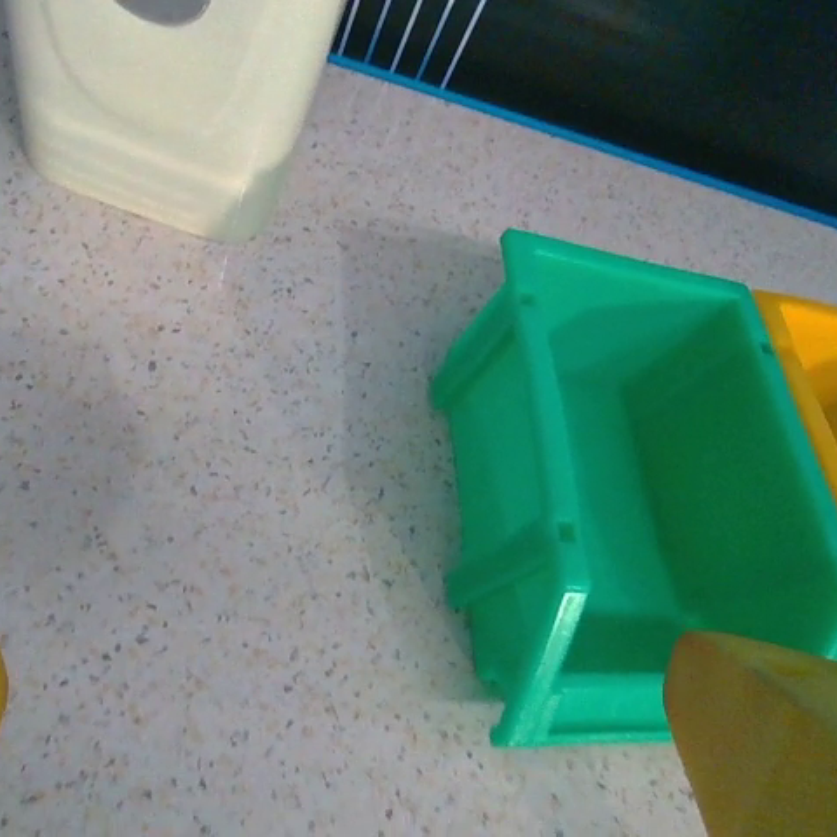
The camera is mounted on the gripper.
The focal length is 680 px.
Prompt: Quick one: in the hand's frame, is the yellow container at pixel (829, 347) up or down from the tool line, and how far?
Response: down: 4.4cm

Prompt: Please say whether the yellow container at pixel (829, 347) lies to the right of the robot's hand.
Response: yes

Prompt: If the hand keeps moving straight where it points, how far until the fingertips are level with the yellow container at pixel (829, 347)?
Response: ~24.0cm

